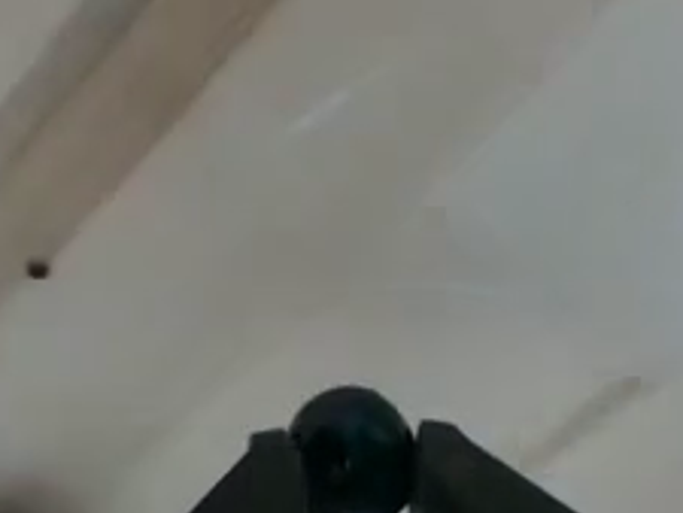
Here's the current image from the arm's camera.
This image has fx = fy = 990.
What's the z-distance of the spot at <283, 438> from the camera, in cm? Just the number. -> 10.2
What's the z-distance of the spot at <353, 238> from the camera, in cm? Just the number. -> 11.7
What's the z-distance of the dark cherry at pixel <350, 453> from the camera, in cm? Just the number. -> 9.9
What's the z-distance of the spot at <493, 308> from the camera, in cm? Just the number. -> 12.3
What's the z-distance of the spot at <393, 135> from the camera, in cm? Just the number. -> 11.1
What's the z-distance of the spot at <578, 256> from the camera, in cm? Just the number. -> 12.1
